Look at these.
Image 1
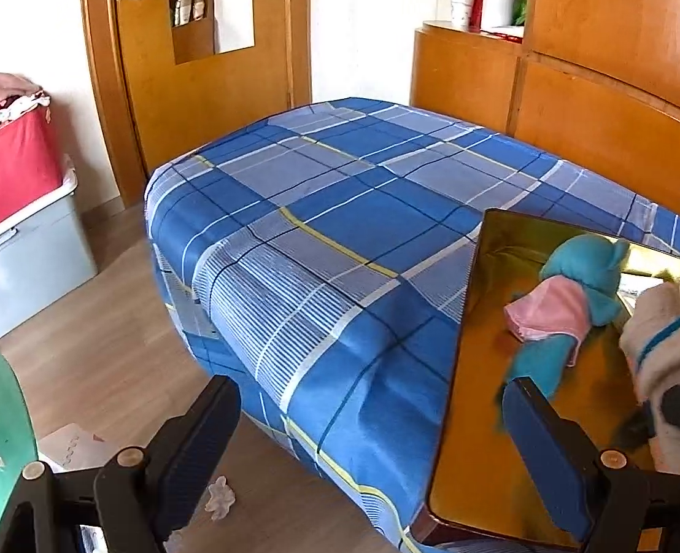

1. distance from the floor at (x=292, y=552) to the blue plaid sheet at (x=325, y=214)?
23.9 in
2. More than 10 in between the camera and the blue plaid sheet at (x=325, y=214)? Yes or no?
yes
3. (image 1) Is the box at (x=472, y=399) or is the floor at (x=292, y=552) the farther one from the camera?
the floor
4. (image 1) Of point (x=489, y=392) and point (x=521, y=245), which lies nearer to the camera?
point (x=489, y=392)
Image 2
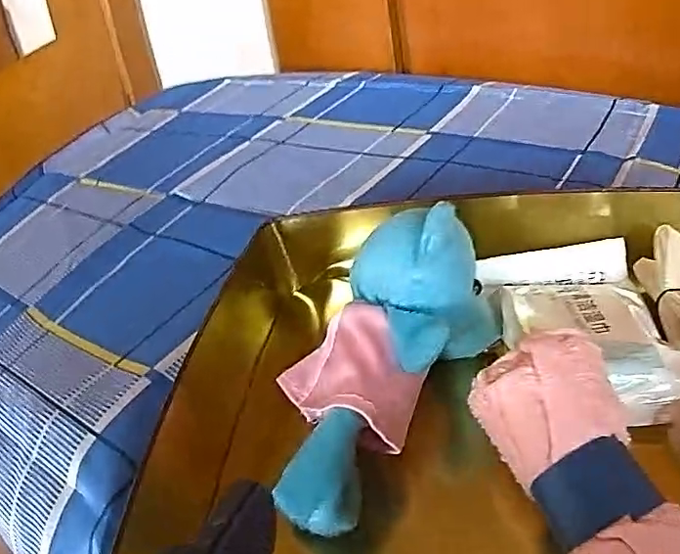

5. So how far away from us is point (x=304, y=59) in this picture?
31.3 in
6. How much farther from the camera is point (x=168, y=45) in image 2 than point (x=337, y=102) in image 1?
38.5 in
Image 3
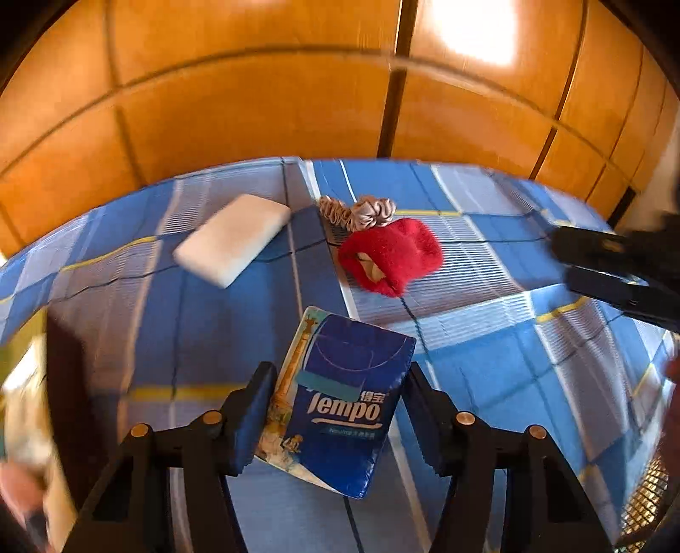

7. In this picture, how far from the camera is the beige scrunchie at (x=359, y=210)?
7.2 in
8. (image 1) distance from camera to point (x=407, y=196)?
16.7 in
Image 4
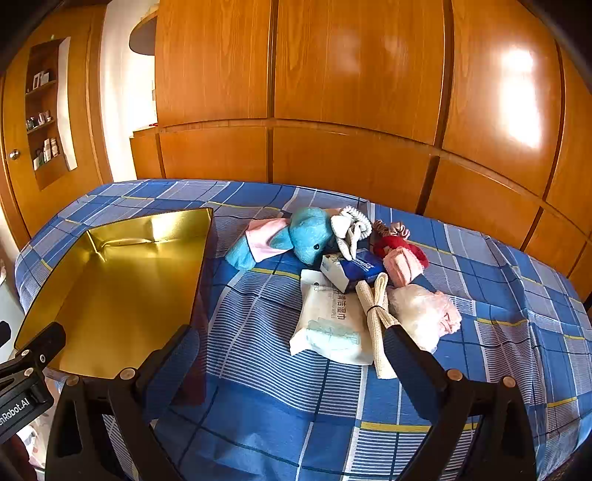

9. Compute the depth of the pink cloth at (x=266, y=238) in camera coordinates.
10.9 in
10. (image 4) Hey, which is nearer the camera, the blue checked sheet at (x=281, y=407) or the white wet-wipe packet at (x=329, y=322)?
the blue checked sheet
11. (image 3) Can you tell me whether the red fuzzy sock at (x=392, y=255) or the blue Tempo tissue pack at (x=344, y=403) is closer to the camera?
the blue Tempo tissue pack
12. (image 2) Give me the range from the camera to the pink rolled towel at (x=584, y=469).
6.7 in
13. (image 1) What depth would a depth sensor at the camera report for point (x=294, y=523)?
23.9 in
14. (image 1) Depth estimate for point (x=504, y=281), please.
12.1 in
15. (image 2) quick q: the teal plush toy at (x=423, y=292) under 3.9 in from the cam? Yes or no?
no
